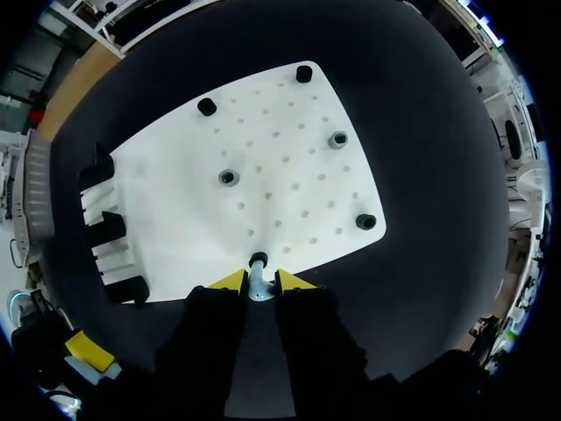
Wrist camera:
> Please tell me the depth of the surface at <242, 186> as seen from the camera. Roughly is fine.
~13 cm.
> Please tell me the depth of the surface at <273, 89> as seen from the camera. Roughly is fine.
~13 cm.
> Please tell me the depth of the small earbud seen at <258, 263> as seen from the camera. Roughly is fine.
~12 cm.
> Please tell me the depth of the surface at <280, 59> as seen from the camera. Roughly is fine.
~13 cm.
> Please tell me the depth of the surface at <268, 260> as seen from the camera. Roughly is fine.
~13 cm.
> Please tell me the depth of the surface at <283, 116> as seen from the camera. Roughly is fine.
~13 cm.
